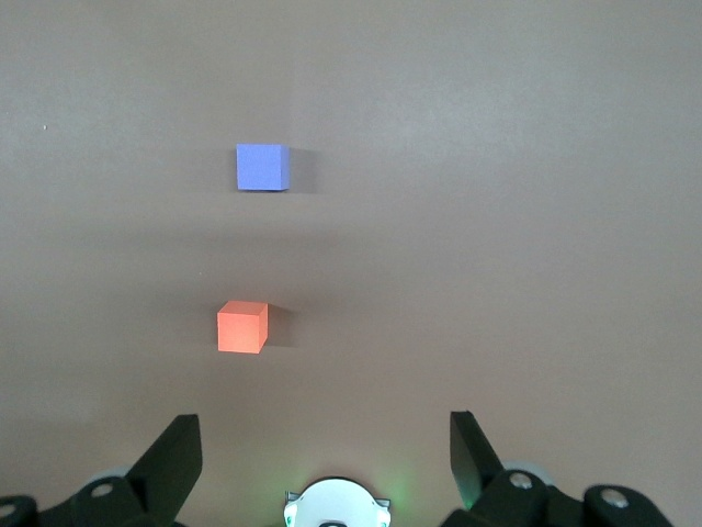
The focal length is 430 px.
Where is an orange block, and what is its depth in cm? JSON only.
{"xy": [242, 321], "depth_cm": 62.1}
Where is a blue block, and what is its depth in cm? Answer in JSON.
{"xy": [261, 164], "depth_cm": 56.7}
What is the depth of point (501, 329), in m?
0.662
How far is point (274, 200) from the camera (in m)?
0.634
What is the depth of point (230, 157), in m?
0.622
